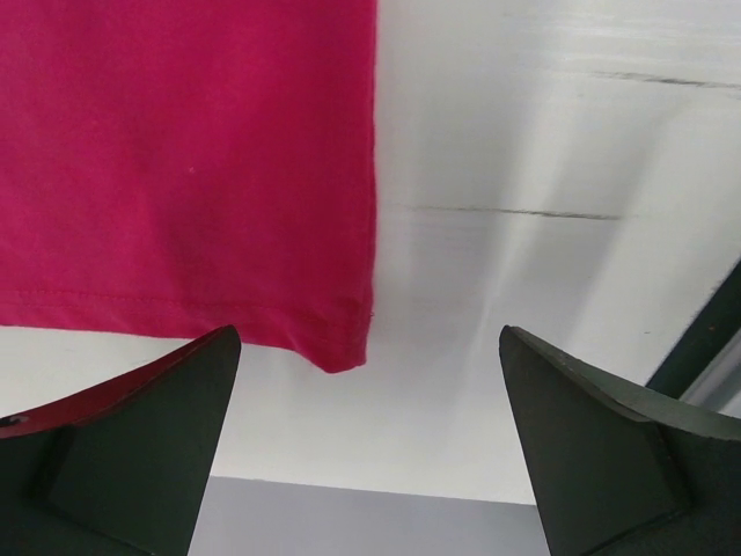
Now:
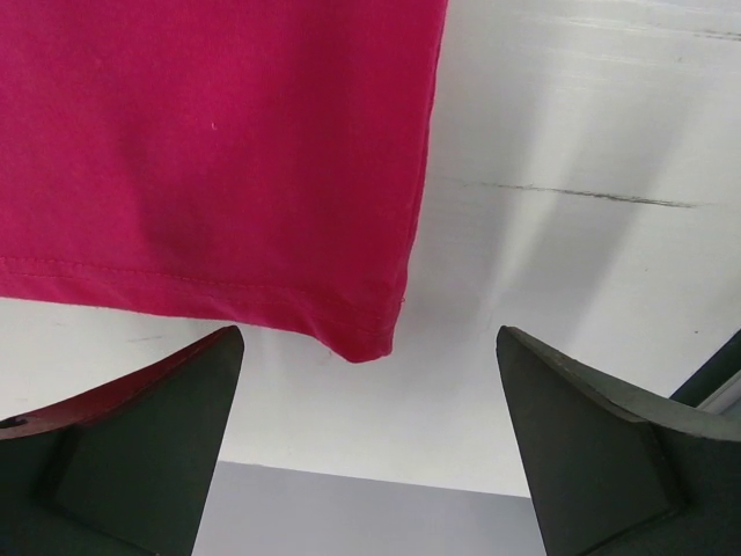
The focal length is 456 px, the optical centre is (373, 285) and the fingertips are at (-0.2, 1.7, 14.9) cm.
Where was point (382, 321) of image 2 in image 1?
[353, 334]
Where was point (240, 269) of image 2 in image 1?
[224, 292]
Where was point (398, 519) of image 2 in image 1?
[404, 531]
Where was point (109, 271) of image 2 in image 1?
[110, 299]
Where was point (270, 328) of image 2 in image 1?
[255, 344]
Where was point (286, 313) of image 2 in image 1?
[268, 330]
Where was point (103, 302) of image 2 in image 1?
[106, 328]
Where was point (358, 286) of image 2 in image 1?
[329, 303]
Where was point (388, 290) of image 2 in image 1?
[356, 305]
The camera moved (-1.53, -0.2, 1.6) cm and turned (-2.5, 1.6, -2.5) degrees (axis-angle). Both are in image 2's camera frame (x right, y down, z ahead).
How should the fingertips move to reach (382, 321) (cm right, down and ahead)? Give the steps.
Same point in image 1: (353, 334)
Lens distortion: small
Corrected for the turn = (353, 334) rotated by (2.5, -1.6, 2.5) degrees = (339, 313)
Disparity in x = 339 − 382 = -43 px
Pixels from centre = 339 − 373 = -34 px
Depth = (focal length × move right − pixels from centre × move ahead) ÷ disparity = (456 × (-1.53) − (-34) × 1.6) ÷ (-43) = (-697.68 − (-54.4)) ÷ (-43) = -643.28 ÷ (-43) = 15.0 cm
Right of the camera = (x − centre x) × depth ÷ focal length = (382 − 373) × 15.0 ÷ 456 = 0.3 cm
Down from the camera = (y − centre y) × depth ÷ focal length = (321 − 285) × 15.0 ÷ 456 = 1.2 cm
From the fingertips = (right, down, depth) − fingertips = (0.3, 1.2, 15.0) − (-0.2, 1.7, 14.9) = (0.5, -0.5, 0.1) cm
Between the fingers? yes
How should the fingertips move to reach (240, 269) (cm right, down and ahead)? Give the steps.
Same point in image 1: (224, 292)
Lens distortion: small
Corrected for the turn = (224, 292) rotated by (2.5, -1.6, 2.5) degrees = (210, 265)
Disparity in x = 210 − 240 = -30 px
Pixels from centre = 210 − 373 = -163 px
Depth = (focal length × move right − pixels from centre × move ahead) ÷ disparity = (456 × (-1.53) − (-163) × 1.6) ÷ (-30) = (-697.68 − (-260.8)) ÷ (-30) = -436.88 ÷ (-30) = 14.6 cm
Right of the camera = (x − centre x) × depth ÷ focal length = (240 − 373) × 14.6 ÷ 456 = -4.3 cm
Down from the camera = (y − centre y) × depth ÷ focal length = (269 − 285) × 14.6 ÷ 456 = -0.5 cm
From the fingertips = (right, down, depth) − fingertips = (-4.3, -0.5, 14.6) − (-0.2, 1.7, 14.9) = (-4.1, -2.2, -0.3) cm
Between the fingers? maybe
